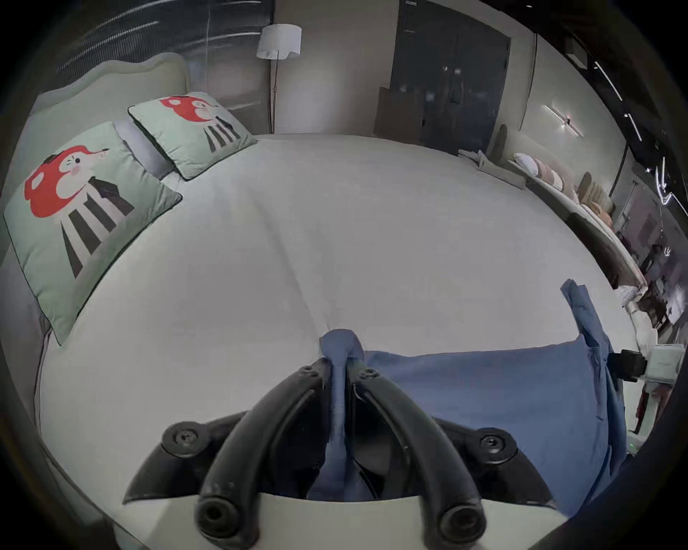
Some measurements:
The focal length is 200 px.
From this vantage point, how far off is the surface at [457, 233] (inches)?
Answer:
It's about 12.4 in away.
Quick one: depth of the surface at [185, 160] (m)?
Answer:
I'd estimate 0.415 m.
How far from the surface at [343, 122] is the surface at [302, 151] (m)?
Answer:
My estimate is 1.880 m.
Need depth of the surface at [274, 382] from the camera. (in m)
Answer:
Roughly 0.144 m from the viewpoint.
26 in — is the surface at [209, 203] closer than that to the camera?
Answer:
Yes.
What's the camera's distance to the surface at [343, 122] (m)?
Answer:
Somewhere near 1.909 m.
